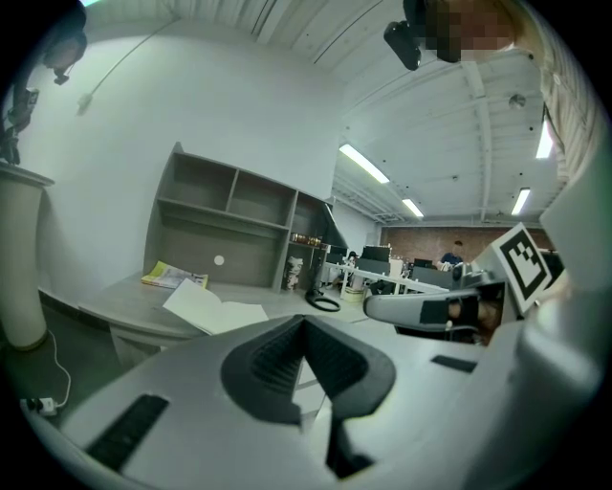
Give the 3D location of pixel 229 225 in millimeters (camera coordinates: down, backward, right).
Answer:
(-98, -670, -373)

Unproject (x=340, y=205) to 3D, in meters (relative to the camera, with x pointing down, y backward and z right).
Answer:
(-1.243, -4.342, 1.126)

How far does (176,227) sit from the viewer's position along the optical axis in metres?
0.55

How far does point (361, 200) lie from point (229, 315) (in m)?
4.61

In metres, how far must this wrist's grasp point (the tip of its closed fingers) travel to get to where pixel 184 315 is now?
0.29

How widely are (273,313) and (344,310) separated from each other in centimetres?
33.4

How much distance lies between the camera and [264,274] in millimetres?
792

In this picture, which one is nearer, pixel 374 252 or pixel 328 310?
pixel 328 310

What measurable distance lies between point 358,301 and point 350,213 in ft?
9.11

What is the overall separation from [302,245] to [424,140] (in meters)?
2.69

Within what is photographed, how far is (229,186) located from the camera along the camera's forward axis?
66.2cm

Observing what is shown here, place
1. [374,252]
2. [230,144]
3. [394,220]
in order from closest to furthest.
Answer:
[230,144] < [374,252] < [394,220]

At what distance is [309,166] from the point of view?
3.032 ft

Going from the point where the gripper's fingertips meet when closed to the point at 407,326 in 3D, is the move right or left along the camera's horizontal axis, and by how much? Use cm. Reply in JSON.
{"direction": "right", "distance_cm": 7.7}

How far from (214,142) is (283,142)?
1.383 feet

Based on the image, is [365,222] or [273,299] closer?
[273,299]

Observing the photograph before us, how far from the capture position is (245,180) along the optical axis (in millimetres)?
671

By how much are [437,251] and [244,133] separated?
543.6 cm

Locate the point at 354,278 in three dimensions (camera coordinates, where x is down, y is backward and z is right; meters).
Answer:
(0.771, -3.214, 1.151)

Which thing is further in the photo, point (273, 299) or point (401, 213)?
point (401, 213)

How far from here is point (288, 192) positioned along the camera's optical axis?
2.516 ft

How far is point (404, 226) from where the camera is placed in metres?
4.46

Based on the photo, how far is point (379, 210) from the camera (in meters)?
4.50

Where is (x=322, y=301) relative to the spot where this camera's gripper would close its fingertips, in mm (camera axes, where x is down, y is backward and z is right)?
(232, -580, 81)

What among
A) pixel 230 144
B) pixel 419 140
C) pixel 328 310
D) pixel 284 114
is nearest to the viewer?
pixel 328 310

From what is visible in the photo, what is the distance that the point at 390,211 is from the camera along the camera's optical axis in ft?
14.05

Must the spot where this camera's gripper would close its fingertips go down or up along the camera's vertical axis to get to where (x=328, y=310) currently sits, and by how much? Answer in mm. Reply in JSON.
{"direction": "down", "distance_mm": 228}
